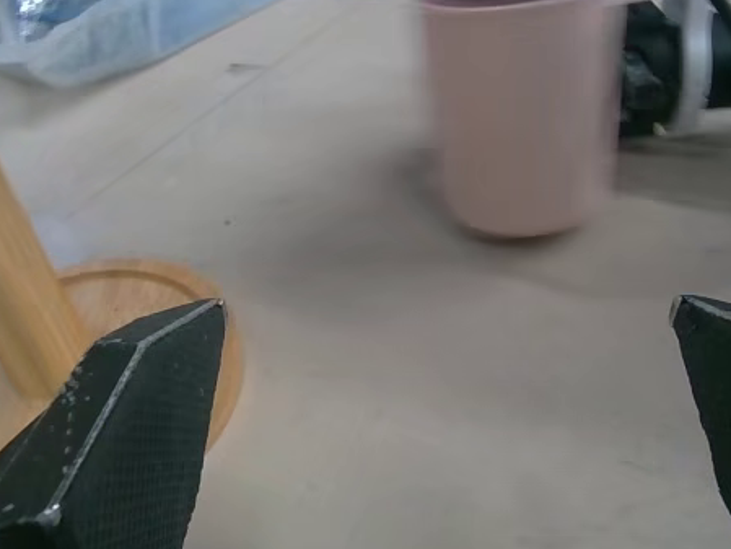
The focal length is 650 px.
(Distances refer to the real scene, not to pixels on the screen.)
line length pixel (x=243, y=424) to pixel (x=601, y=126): 7 in
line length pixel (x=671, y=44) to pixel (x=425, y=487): 9 in
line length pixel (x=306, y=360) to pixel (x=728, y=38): 9 in
